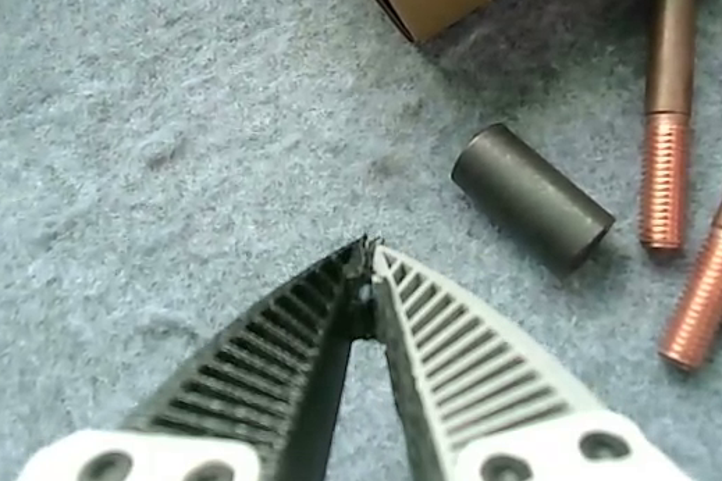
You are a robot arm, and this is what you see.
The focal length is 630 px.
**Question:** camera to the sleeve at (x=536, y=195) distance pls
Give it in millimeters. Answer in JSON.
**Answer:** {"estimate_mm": 135}

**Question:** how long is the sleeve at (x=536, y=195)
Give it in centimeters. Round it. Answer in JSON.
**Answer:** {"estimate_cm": 4}

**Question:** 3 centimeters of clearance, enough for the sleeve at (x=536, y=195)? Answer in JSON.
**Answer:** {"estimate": true}

